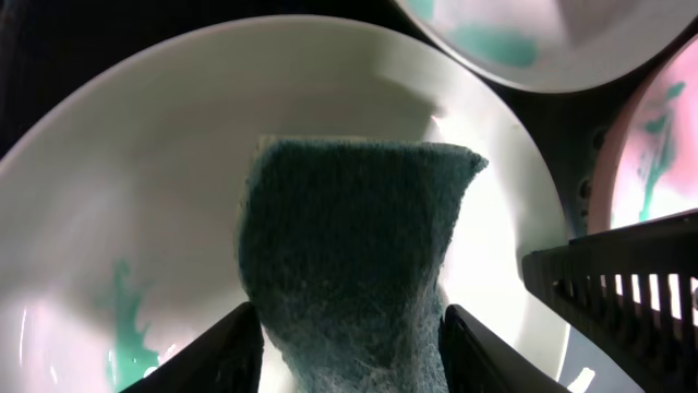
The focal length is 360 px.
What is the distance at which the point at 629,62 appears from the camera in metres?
0.14

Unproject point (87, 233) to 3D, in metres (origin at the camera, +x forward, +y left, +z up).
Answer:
(0.094, 0.071, -0.010)

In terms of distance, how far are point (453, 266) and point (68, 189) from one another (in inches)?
4.90

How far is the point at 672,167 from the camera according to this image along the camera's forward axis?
15.8 cm

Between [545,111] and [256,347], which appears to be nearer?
[256,347]

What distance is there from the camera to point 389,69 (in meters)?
0.11

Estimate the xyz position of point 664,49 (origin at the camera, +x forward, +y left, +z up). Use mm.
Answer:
(145, -129, 61)

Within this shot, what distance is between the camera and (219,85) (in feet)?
0.32

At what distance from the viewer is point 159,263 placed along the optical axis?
104 mm

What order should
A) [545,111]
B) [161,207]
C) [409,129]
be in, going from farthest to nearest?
1. [545,111]
2. [409,129]
3. [161,207]

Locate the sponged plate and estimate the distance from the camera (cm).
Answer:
[142, 197], 10.0 cm

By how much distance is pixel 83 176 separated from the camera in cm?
8.9

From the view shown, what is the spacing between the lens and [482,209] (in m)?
0.13

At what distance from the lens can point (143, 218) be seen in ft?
0.33

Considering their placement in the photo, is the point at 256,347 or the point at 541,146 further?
the point at 541,146

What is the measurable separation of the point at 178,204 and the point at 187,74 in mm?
37

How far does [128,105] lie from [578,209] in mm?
173

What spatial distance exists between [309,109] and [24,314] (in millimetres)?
93

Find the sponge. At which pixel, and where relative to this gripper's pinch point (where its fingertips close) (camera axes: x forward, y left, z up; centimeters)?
[349, 251], offset (-1.1, 0.0, 2.1)
